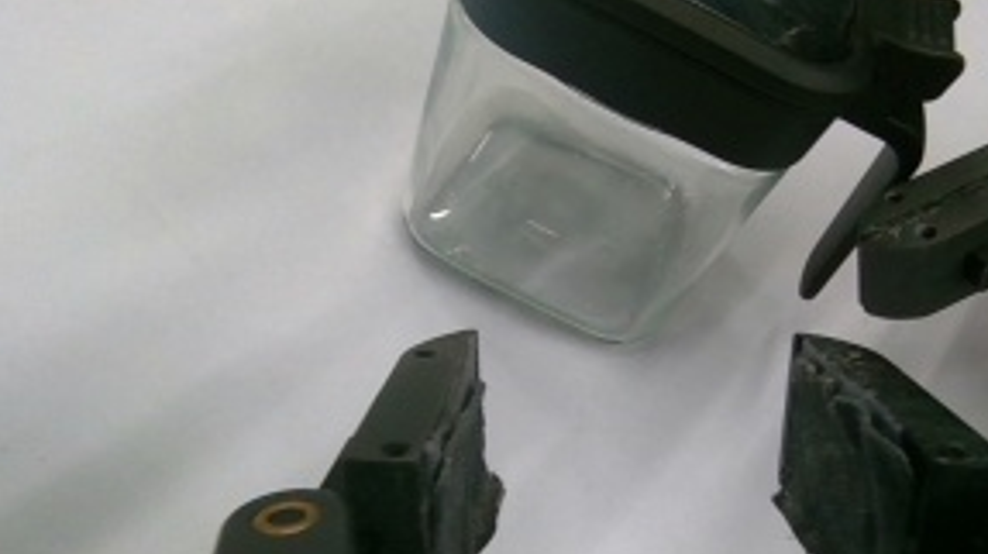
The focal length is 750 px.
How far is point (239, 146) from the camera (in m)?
0.183
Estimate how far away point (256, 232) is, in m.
0.173
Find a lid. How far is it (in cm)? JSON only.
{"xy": [741, 56], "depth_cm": 11.6}
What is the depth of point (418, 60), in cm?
21.9
